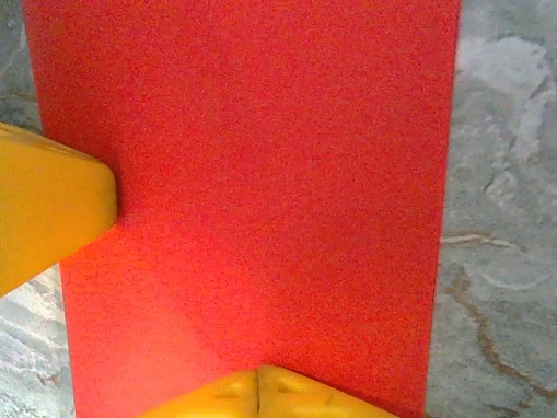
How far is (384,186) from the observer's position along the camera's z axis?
74 mm

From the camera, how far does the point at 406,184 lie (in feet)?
0.24

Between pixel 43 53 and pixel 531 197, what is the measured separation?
0.11 meters

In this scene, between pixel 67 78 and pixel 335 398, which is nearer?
pixel 335 398

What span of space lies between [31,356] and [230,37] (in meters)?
0.12

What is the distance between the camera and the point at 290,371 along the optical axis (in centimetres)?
8.6

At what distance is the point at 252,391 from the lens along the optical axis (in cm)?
7.8

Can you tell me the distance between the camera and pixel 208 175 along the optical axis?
8.9cm

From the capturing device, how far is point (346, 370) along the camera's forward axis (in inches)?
3.27

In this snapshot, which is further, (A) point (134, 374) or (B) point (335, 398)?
(A) point (134, 374)

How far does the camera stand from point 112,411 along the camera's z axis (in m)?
0.12

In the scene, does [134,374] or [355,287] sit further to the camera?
[134,374]

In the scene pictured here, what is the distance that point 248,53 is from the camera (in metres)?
0.08

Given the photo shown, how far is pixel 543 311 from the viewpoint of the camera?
6.6 cm

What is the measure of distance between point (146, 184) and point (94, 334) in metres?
0.05

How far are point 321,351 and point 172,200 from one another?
0.149 ft

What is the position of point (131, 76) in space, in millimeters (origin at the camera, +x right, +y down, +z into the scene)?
(-32, -29, 93)

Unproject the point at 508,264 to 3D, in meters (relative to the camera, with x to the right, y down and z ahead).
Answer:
(0.035, 0.009, 0.067)

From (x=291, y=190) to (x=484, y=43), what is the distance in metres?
0.04

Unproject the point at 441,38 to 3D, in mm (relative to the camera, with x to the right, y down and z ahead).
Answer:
(24, -25, 66)

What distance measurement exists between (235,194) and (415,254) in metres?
0.04
